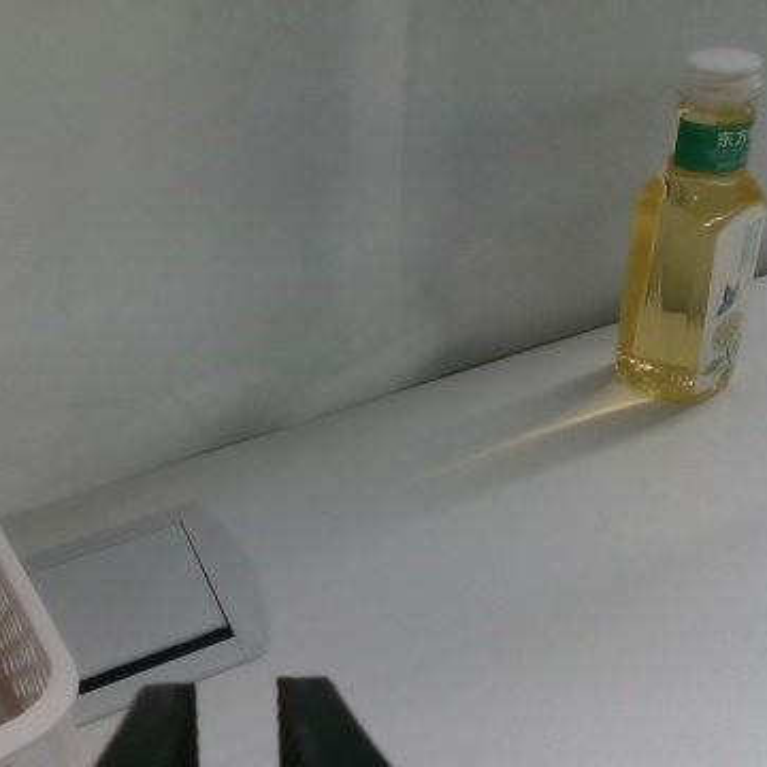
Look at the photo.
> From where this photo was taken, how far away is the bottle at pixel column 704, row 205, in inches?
19.7 inches
